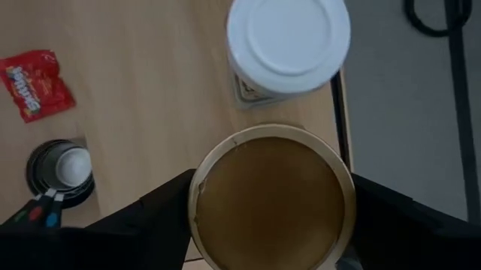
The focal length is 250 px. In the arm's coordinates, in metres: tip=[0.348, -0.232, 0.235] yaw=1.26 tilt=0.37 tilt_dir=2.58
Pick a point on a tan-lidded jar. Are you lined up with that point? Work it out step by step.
Tan-lidded jar: at (271, 199)
Where the gripper would land: (267, 177)
Error right in the image: about -0.003 m
Error up in the image: about -0.003 m
Image right, in the arm's axes = (cos(yaw), sin(yaw)) = (cos(1.26), sin(1.26)) = (0.306, 0.952)
Image up, in the arm's axes = (-sin(yaw), cos(yaw)) = (-0.952, 0.306)
Move = error right * image right + error up * image up = -0.003 * (0.306, 0.952) + (-0.003) * (-0.952, 0.306) = (0.002, -0.004) m
Goal = tip + move = (0.348, -0.232) + (0.002, -0.004) = (0.350, -0.236) m
Distance to move = sqrt(0.002^2 + (-0.004)^2) = 0.004 m
Lined up (within 0.02 m)? 0.004 < 0.02, so yes
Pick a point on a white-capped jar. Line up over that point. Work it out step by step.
White-capped jar: at (288, 41)
Where the gripper would land: (267, 177)
Error right in the image: about 0.003 m
Error up in the image: about 0.052 m
Image right, in the arm's axes = (cos(yaw), sin(yaw)) = (cos(1.26), sin(1.26)) = (0.306, 0.952)
Image up, in the arm's axes = (-sin(yaw), cos(yaw)) = (-0.952, 0.306)
Move = error right * image right + error up * image up = 0.003 * (0.306, 0.952) + 0.052 * (-0.952, 0.306) = (-0.049, 0.019) m
Goal = tip + move = (0.348, -0.232) + (-0.049, 0.019) = (0.299, -0.213) m
Distance to move = sqrt((-0.049)^2 + 0.019^2) = 0.053 m
Lined up already (within 0.02 m)? 0.053 >= 0.02, so no
